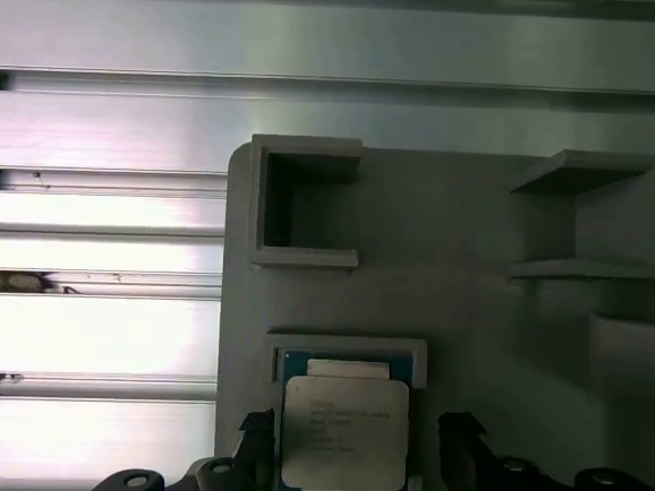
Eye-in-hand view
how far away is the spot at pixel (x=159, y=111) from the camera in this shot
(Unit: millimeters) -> Its depth is about 178 millimeters.
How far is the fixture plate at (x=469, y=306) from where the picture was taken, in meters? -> It's roughly 0.169 meters from the lens.
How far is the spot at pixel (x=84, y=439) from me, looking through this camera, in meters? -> Roughly 0.170 meters.
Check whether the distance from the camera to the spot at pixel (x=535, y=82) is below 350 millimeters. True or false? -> True.
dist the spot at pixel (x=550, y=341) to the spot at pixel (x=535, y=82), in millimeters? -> Around 104 millimeters, point to point.
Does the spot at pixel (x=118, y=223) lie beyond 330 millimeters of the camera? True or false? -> False.
